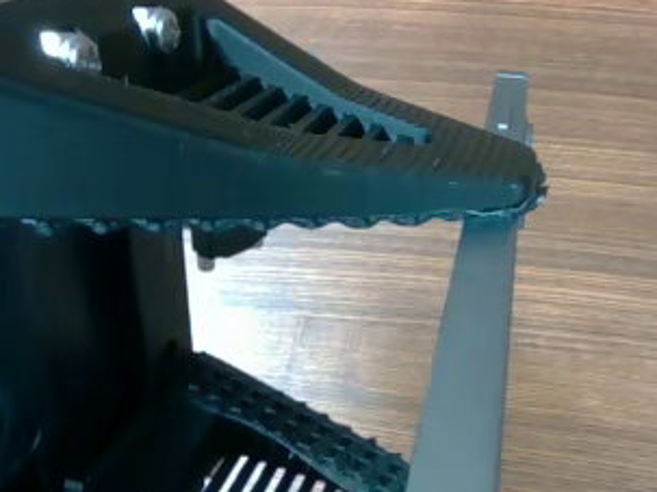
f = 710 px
### Is the camera closer to pixel (68,163) than to pixel (549,441)?
Yes.

### Is the camera closer to pixel (267,219) than to pixel (413,328)?
Yes.

### Is the camera closer to pixel (211,289) than to pixel (161,404)?
No.

